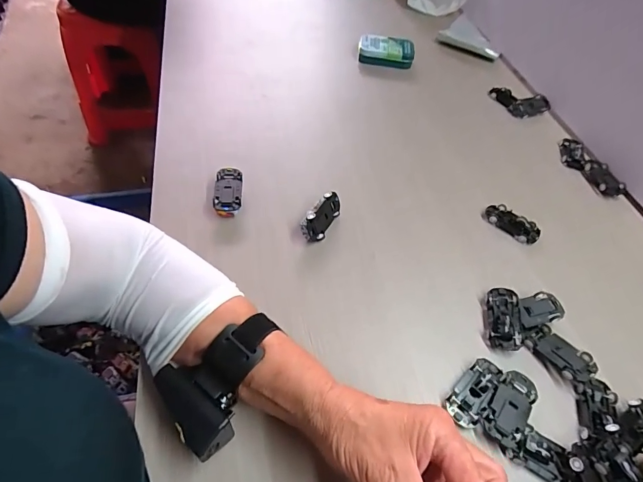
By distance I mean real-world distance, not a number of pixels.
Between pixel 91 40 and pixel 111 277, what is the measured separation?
1.308 metres

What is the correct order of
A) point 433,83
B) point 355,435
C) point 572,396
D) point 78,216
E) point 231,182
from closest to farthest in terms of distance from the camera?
point 355,435, point 78,216, point 572,396, point 231,182, point 433,83

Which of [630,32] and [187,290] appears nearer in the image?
[187,290]

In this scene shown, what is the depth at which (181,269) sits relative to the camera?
0.997 ft

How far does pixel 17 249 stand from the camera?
21.2 cm

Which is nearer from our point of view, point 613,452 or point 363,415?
point 363,415

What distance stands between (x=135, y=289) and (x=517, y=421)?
0.321 meters

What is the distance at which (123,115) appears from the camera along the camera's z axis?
1.379 meters

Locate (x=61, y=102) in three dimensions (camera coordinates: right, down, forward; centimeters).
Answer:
(-111.4, -59.5, 164.5)

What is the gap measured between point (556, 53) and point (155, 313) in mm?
919

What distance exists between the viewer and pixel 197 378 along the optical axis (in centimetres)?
28.8

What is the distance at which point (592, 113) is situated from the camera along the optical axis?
87.2 centimetres

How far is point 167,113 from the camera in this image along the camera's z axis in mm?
636

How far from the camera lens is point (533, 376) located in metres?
0.345

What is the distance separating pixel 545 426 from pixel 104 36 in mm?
1487

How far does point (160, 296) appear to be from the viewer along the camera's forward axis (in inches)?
11.45

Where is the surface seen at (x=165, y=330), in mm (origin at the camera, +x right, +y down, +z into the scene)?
(-118, 67, 291)

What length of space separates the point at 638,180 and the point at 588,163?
0.564 meters

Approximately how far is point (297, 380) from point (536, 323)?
24.9 centimetres

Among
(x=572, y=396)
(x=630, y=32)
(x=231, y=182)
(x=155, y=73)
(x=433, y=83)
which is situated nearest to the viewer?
(x=572, y=396)

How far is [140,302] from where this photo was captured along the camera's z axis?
0.962 feet

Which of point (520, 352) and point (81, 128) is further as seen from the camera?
point (81, 128)

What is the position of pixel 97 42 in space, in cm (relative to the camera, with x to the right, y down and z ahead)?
(-72.3, -64.1, 123.7)
